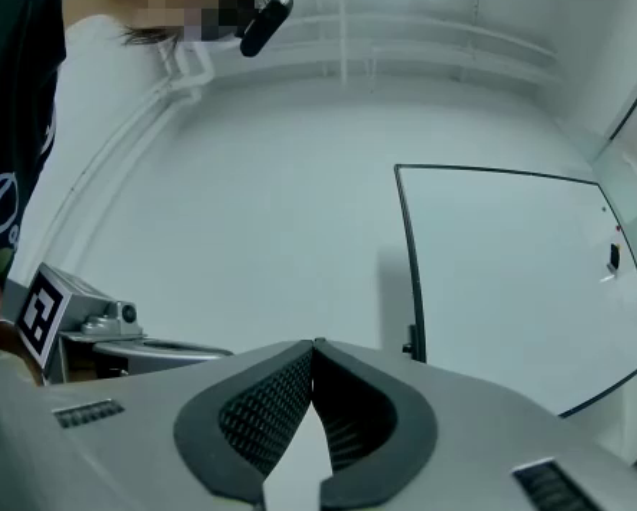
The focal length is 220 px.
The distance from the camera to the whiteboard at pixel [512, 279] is 18 inches.
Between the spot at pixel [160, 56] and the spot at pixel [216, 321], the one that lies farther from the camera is the spot at pixel [160, 56].
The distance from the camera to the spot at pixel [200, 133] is 42 inches.
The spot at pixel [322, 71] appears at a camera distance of 47 inches.
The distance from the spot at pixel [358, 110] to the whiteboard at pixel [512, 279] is 42 inches.
